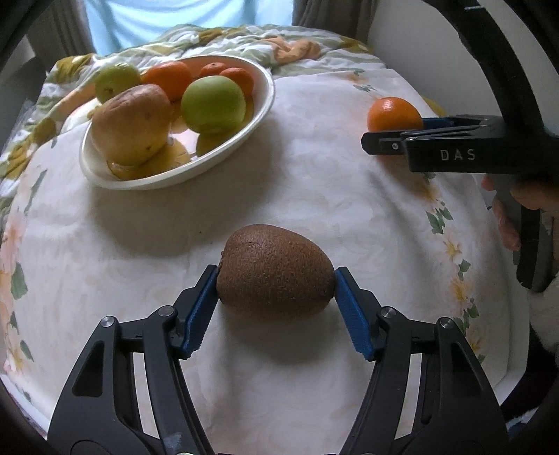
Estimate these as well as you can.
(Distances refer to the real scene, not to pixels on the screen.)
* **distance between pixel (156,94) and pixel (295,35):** 96.6 cm
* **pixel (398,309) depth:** 12.4 cm
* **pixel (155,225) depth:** 14.1 cm
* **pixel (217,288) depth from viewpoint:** 9.8 cm
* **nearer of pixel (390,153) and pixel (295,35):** pixel (390,153)
